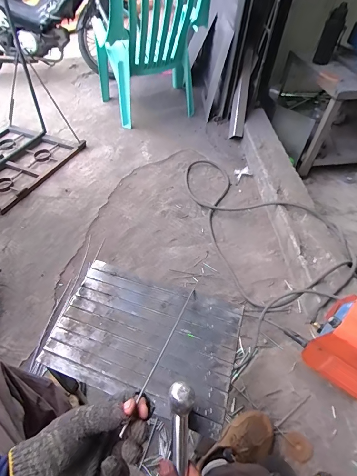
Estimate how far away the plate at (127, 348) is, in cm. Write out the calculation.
Edges: (50, 332), (226, 405)
Physical size ≈ 37.9 cm
Size in the image = √((226 - 50)² + (405 - 332)²) = 191 px
Focal length ≈ 300 px
Distance from the camera = focal length · physical size / size in the image = 300 · 37.9 / 191 = 59.5 cm
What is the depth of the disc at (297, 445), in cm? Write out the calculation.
Edges: (297, 431), (297, 462)
Physical size ≈ 8.0 cm
Size in the image = 462 - 431 = 31 px
Distance from the camera = focal length · physical size / size in the image = 300 · 8.0 / 31 = 77.4 cm
